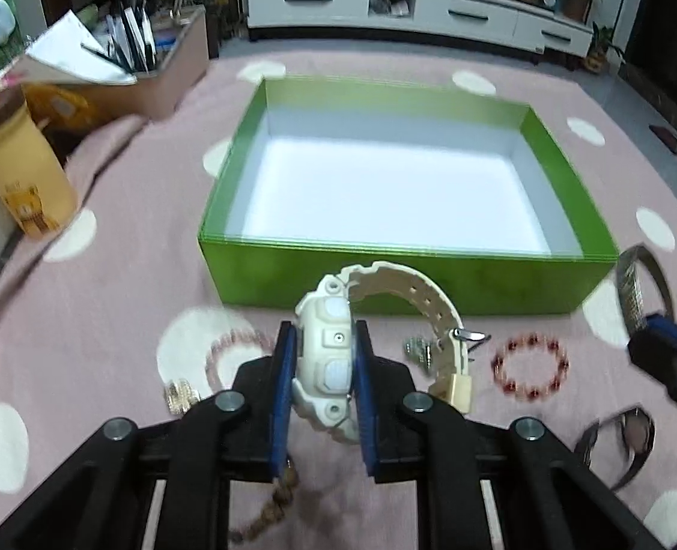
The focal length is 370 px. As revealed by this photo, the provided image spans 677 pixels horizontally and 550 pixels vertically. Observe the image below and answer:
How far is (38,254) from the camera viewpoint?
0.25m

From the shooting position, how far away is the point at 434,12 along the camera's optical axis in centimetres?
149.2

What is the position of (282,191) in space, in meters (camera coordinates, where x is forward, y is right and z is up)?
(0.319, -0.049, 0.074)

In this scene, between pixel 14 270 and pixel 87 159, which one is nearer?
pixel 14 270

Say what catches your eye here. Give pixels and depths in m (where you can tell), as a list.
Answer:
- pink bead bracelet (231, 349)
- jar (21, 163): 0.216 m
- open green box (402, 192): 0.328 m
- red bead bracelet (530, 365)
- cream plastic watch (330, 361): 0.100 m

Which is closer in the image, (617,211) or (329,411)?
(329,411)

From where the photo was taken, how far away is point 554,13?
1.49 meters

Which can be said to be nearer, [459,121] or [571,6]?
[459,121]

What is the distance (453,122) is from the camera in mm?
342

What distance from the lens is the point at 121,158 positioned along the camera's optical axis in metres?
0.34

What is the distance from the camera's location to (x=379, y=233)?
0.30 m

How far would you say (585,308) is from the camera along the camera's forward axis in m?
0.27

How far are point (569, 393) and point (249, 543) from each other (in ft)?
0.77

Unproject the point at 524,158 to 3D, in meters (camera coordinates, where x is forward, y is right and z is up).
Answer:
(0.340, 0.199, 0.118)

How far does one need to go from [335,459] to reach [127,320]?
17.4 cm

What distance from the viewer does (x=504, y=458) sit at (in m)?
0.07

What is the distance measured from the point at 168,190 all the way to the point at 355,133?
7.75 inches

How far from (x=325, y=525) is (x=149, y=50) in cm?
49.8
